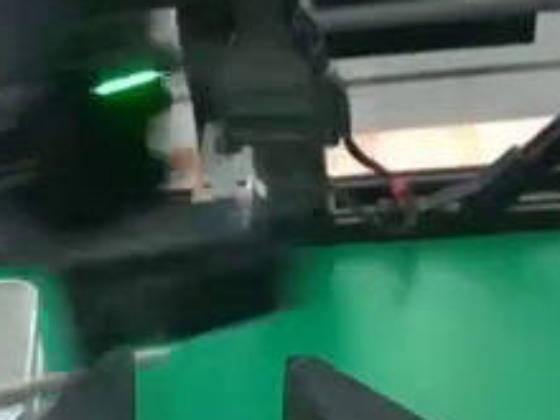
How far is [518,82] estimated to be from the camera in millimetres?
2711

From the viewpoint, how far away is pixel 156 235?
0.772 ft

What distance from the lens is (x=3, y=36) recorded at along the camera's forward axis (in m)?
0.20

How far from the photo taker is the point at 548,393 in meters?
0.51

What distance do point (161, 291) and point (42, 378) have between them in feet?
0.90

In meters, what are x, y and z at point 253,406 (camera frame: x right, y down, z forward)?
(-0.018, 0.122, 0.513)

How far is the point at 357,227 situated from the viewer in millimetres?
652

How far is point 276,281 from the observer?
0.26 meters

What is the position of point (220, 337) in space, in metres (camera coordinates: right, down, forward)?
(-0.043, 0.088, 0.570)

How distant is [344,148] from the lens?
2.424 feet

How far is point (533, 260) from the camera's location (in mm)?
619

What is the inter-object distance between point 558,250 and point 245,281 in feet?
1.41

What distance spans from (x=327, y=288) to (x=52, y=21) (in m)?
0.43

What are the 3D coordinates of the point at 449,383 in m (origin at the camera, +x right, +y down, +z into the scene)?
(0.100, 0.106, 0.520)

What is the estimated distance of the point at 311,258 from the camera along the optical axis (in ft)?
2.11
